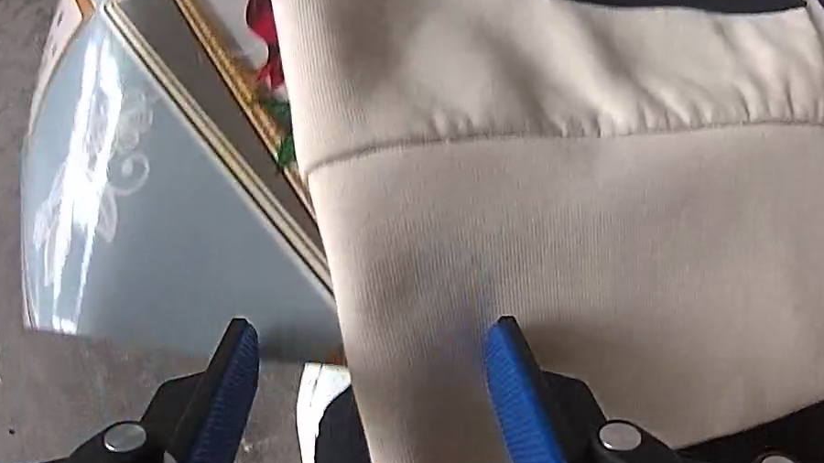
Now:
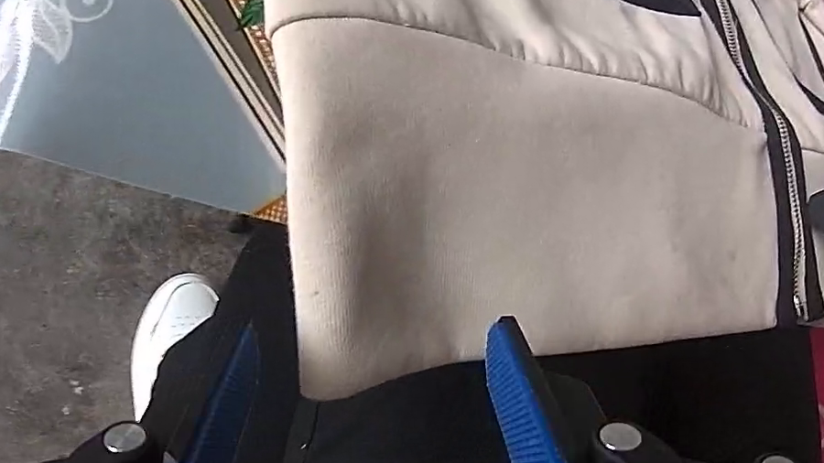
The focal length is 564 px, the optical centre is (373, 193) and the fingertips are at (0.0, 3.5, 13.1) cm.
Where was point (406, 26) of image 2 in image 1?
[447, 142]
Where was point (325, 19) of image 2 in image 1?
[353, 159]
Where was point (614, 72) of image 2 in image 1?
[709, 120]
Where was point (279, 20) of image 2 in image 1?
[309, 166]
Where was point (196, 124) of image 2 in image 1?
[249, 288]
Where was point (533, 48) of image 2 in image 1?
[609, 117]
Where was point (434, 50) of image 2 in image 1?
[484, 161]
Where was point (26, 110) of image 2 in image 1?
[91, 294]
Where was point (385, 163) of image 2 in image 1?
[441, 304]
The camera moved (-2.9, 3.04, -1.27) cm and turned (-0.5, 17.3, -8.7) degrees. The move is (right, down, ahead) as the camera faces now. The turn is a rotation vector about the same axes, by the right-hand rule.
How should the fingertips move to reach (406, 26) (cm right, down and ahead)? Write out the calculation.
Match in image 1: (447, 142)
Lens distortion: small
Without the rotation = (447, 142) rotated by (0.5, -17.3, 8.7) degrees = (283, 136)
Parallax in x = 283 - 406 = -123 px
Pixels from centre = 283 - 373 = -90 px
Depth = (focal length * move right - pixels from centre * move ahead) / parallax = (564 * (-2.9) - (-90) * (-1.27)) / (-123) = (-1635.6 - 114.3) / (-123) = -1749.9 / (-123) = 14.2 cm
Right of the camera = (x - centre x) * depth / focal length = (406 - 373) * 14.2 / 564 = 0.8 cm
Down from the camera = (y - centre y) * depth / focal length = (26 - 193) * 14.2 / 564 = -4.2 cm
Offset = (right, down, depth) - fingertips = (0.8, -4.2, 14.2) - (0.0, 3.5, 13.1) = (0.8, -7.7, 1.1) cm
If I closed now, would that point be between the fingertips? no
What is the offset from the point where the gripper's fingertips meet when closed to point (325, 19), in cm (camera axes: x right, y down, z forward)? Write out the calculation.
Match in image 1: (353, 159)
Lens distortion: small
Without the rotation = (353, 159) rotated by (0.5, -17.3, 8.7) degrees = (182, 136)
Parallax in x = 182 - 325 = -143 px
Pixels from centre = 182 - 373 = -191 px
Depth = (focal length * move right - pixels from centre * move ahead) / parallax = (564 * (-2.9) - (-191) * (-1.27)) / (-143) = (-1635.6 - 242.57) / (-143) = -1878.17 / (-143) = 13.1 cm
Right of the camera ~ -1.2 cm
Down from the camera ~ -4.2 cm
Offset = (right, down, depth) - fingertips = (-1.2, -4.2, 13.1) - (0.0, 3.5, 13.1) = (-1.2, -7.7, 0.0) cm
If I closed now, would that point be between the fingertips? no
